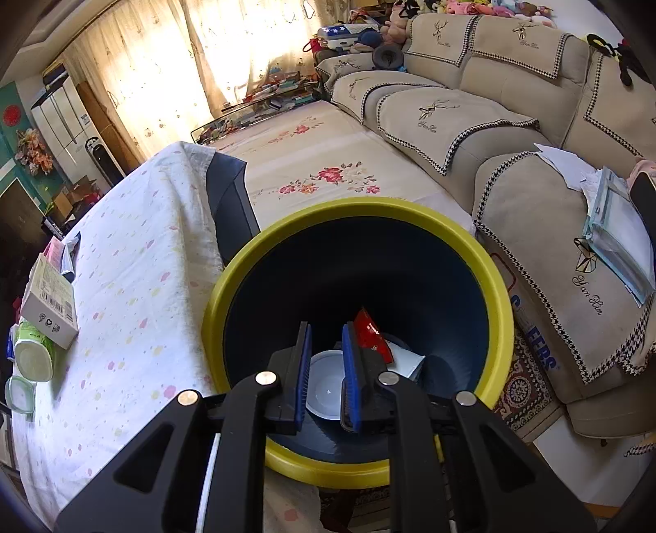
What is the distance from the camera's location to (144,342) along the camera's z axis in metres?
0.132

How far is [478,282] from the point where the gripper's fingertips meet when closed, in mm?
126

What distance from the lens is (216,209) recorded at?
1.335 feet

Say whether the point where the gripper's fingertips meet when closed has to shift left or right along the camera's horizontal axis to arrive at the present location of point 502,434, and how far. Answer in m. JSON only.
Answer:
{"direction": "right", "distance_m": 0.050}

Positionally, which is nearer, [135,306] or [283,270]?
[135,306]

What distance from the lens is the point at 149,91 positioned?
5.234 ft

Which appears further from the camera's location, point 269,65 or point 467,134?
point 269,65

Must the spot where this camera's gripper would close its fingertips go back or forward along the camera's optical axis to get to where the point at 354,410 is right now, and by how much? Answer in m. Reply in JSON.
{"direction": "back", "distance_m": 0.061}

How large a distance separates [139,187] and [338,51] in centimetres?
204.5

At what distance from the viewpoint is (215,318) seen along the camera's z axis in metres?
0.188

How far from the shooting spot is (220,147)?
5.896 feet

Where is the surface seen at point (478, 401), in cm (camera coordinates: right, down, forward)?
(5.0, 4.3, 6.2)

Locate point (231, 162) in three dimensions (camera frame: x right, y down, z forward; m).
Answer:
(-0.173, -0.193, 0.413)

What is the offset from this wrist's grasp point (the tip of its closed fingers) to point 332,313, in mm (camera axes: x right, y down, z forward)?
(7, 19, 180)

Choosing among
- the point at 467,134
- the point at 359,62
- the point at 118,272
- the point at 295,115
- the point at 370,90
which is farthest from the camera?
the point at 295,115

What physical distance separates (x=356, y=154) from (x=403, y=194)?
0.421m

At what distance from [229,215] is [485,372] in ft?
1.531

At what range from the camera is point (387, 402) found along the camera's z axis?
2.76 inches

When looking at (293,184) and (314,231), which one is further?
(293,184)

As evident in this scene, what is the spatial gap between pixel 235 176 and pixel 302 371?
0.430 metres

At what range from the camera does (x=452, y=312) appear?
212mm

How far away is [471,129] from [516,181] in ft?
0.872

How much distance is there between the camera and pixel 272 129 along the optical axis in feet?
5.624

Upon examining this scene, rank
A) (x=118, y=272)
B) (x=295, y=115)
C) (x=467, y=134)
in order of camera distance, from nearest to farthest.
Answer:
(x=118, y=272), (x=467, y=134), (x=295, y=115)

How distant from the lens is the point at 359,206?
229 millimetres

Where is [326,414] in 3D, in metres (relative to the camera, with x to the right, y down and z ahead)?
(0.001, 0.177, 0.271)

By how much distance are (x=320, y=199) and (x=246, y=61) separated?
209.4cm
